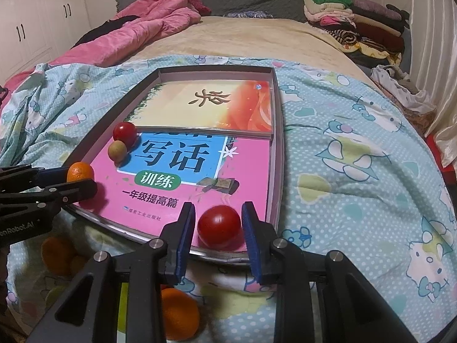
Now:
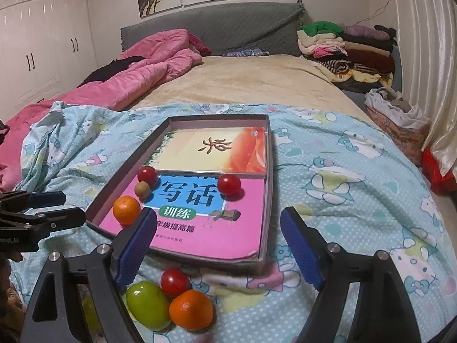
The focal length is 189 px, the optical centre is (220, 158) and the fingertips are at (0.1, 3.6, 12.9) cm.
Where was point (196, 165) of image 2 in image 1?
[185, 120]
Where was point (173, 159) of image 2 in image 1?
[158, 113]
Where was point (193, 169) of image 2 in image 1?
[181, 125]
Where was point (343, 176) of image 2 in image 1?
[365, 147]
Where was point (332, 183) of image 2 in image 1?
[353, 154]
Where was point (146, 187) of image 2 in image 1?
[121, 147]
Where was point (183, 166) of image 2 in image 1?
[169, 121]
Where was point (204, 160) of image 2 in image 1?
[196, 114]
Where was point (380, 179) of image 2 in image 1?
[401, 158]
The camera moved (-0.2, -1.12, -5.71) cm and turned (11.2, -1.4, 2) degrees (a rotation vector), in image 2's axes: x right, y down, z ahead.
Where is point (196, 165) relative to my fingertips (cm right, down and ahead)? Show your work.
Same point in image 1: (185, 120)
Lens distortion: small
Without the rotation = (185, 120) rotated by (-11.2, 1.4, -2) degrees = (190, 159)
Disparity in x = 190 − 196 = -6 px, too small to triangulate
Estimated depth ≈ 29.3 cm
Right of the camera = (x − centre x) × depth / focal length = (196 − 220) × 29.3 / 189 = -3.7 cm
Down from the camera = (y − centre y) × depth / focal length = (165 − 158) × 29.3 / 189 = 1.1 cm
Offset = (right, down, depth) − fingertips = (-3.7, 1.1, 29.3) − (0.1, 3.6, 12.9) = (-3.8, -2.5, 16.4) cm
Between the fingers? no
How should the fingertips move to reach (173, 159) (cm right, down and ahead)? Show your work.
Same point in image 1: (158, 113)
Lens distortion: small
Without the rotation = (158, 113) rotated by (-11.2, 1.4, -2) degrees = (164, 153)
Disparity in x = 164 − 173 = -9 px, too small to triangulate
Estimated depth ≈ 31.3 cm
Right of the camera = (x − centre x) × depth / focal length = (173 − 220) × 31.3 / 189 = -7.8 cm
Down from the camera = (y − centre y) × depth / focal length = (159 − 158) × 31.3 / 189 = 0.2 cm
Offset = (right, down, depth) − fingertips = (-7.8, 0.2, 31.3) − (0.1, 3.6, 12.9) = (-7.9, -3.4, 18.4) cm
Between the fingers? no
